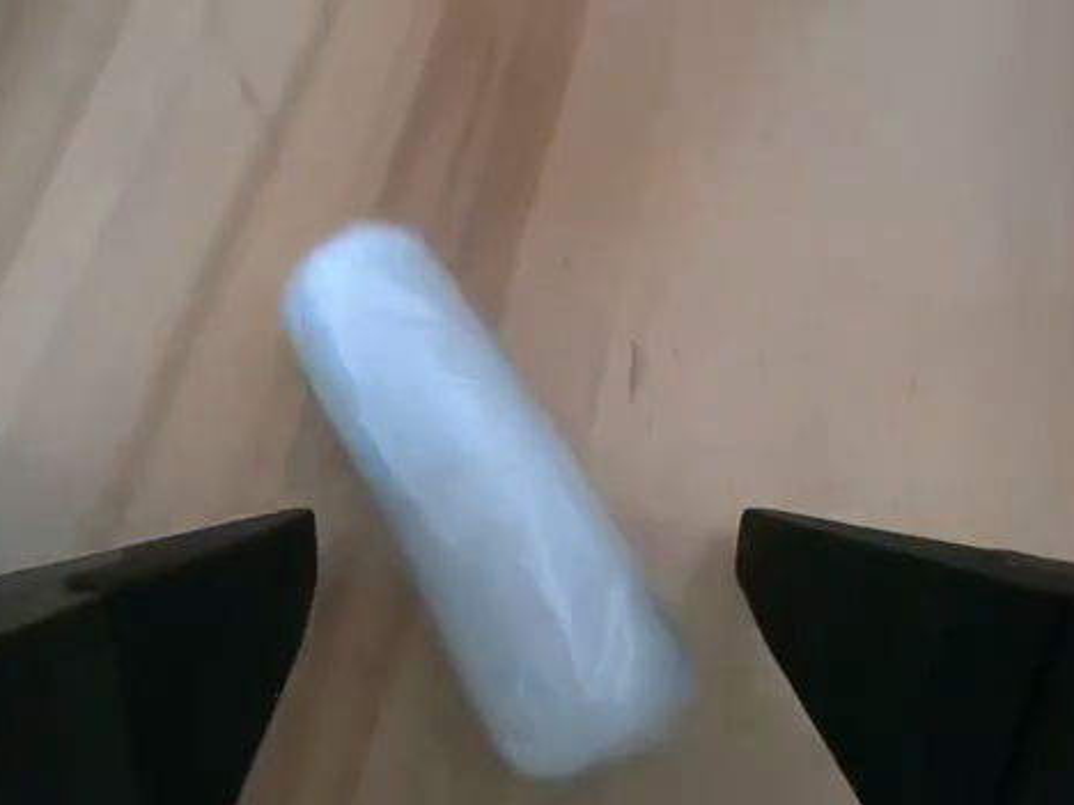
The white roll at (487, 572) — how long is it? A rough figure will do.
79mm
Could a parallel gripper set to 13mm close around the white roll at (487, 572)?
no
What depth does the camera see the white roll at (487, 572) at? A rough figure will do.
94mm
